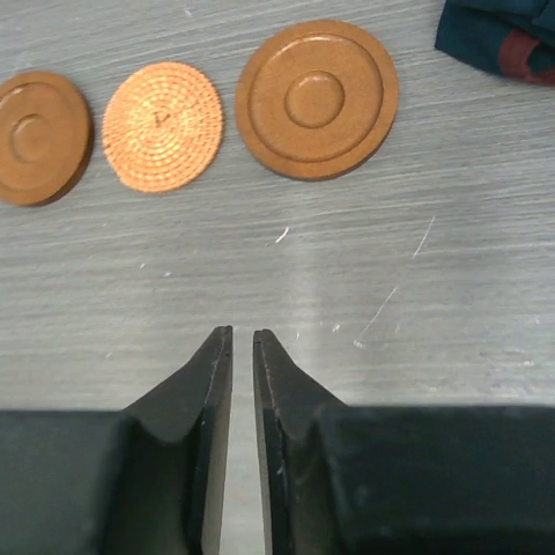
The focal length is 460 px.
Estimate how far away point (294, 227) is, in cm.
31.1
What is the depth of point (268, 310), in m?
0.31
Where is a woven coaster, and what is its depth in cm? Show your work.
Pixel: (163, 121)
Edges: (162, 63), (162, 191)
Apparent span = 191 - 63 = 128 px
True span ≈ 9.9 cm
Distance = focal length × true span / apparent span = 460 × 9.9 / 128 = 35.6 cm
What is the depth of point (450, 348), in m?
0.28
